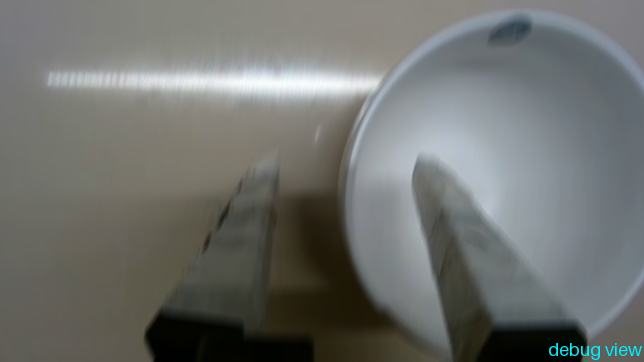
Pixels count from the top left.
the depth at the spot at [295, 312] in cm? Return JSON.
{"result_cm": 16.3}
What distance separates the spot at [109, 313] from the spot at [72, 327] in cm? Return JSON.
{"result_cm": 1.7}
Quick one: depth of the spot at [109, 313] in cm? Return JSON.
{"result_cm": 15.0}
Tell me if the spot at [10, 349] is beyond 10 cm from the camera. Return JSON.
{"result": true}
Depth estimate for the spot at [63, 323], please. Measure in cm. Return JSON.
{"result_cm": 14.8}
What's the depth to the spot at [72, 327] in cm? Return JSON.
{"result_cm": 14.8}
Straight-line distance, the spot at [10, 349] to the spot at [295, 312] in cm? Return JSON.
{"result_cm": 12.3}
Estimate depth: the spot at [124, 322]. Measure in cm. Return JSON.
{"result_cm": 15.0}
